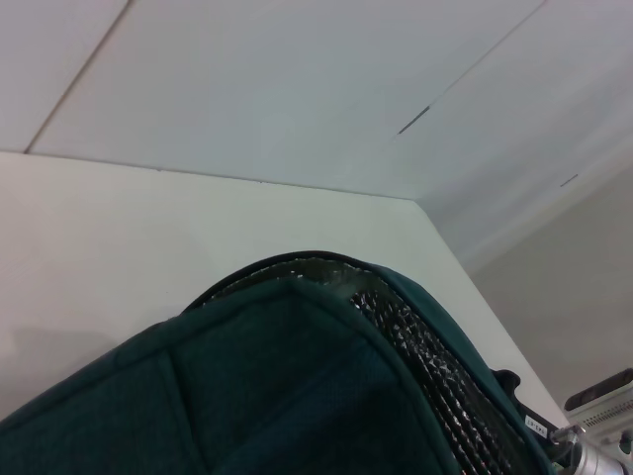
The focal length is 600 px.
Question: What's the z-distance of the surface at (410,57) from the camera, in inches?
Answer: 21.1 in

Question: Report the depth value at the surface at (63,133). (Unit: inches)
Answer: 15.9 in

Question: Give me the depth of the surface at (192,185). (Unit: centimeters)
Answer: 52.0 cm

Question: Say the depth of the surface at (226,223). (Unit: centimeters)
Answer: 52.7 cm

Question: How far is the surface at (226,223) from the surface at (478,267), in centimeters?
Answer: 126.5 cm

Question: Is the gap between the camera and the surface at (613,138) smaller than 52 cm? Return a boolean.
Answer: false

